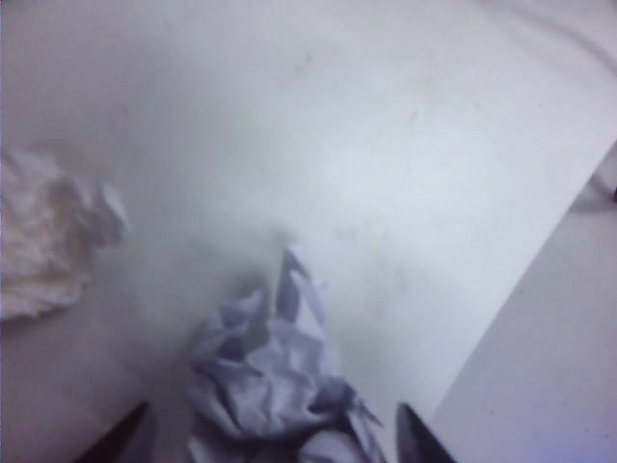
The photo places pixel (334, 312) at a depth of 0.130 metres.
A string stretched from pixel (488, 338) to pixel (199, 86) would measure 0.158 metres.
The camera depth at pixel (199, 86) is 0.128 metres.
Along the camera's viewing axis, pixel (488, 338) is 0.196 metres out.
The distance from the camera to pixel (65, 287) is 0.114 metres.
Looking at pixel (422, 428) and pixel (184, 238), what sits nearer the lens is pixel (422, 428).
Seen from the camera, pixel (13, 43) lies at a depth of 0.118 metres.
